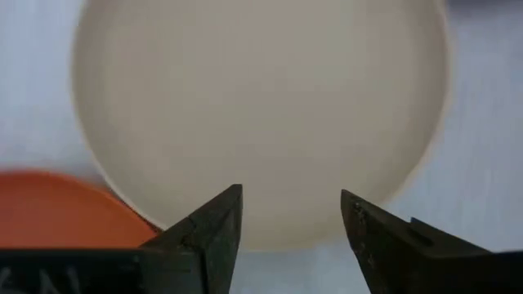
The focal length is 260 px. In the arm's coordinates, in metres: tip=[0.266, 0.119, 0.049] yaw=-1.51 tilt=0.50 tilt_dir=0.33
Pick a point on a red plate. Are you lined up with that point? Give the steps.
Red plate: at (57, 207)
Going straight down, the gripper lands at: (293, 188)
Offset right in the image: about -0.160 m
Offset up in the image: about -0.014 m
Image right, in the arm's axes = (cos(yaw), sin(yaw)) = (cos(-1.51), sin(-1.51)) = (0.061, -0.998)
Image up, in the arm's axes = (-sin(yaw), cos(yaw)) = (0.998, 0.061)
Move = offset right * image right + offset up * image up = -0.160 * (0.061, -0.998) + (-0.014) * (0.998, 0.061) = (-0.024, 0.159) m
Goal = tip + move = (0.266, 0.119) + (-0.024, 0.159) = (0.242, 0.278) m
Distance to move = sqrt((-0.024)^2 + 0.159^2) = 0.161 m
Lined up (within 0.02 m)? 0.161 >= 0.02, so no
